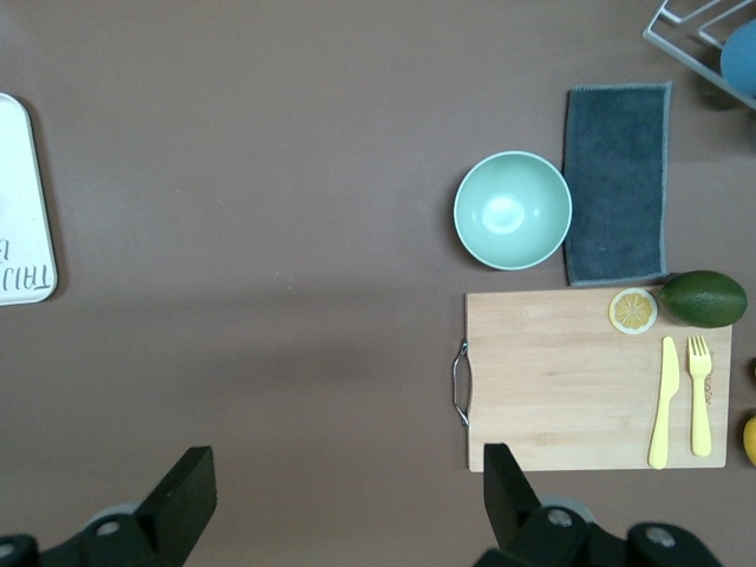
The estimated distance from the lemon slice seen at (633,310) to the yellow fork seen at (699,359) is ten centimetres.
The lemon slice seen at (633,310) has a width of six centimetres.
